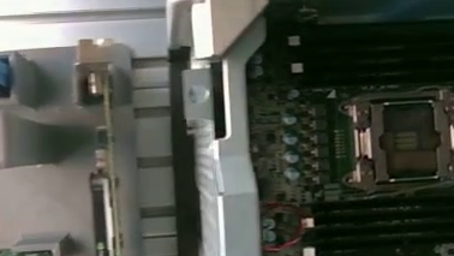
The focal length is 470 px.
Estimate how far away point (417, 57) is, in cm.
36.3
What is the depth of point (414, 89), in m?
0.362
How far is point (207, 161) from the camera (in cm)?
26.0
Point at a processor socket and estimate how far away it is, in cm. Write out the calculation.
Location: (407, 144)
Opposite edges: (400, 94), (408, 184)
Size in pixels = sqrt((408 - 400)**2 + (184 - 94)**2) = 90 px
Physical size ~ 6.9 cm
Depth = focal length * physical size / size in pixels = 470 * 6.9 / 90 = 36.0 cm
